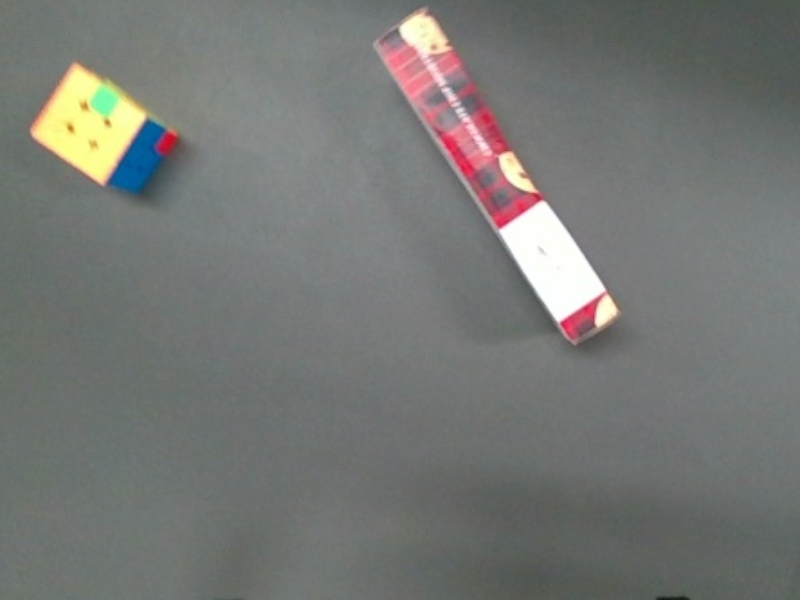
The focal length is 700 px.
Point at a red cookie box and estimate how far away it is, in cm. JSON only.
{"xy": [498, 179], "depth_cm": 47.3}
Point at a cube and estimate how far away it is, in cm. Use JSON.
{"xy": [101, 125], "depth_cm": 49.1}
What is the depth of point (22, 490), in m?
0.55
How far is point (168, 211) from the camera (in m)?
0.52
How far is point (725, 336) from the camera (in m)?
0.56
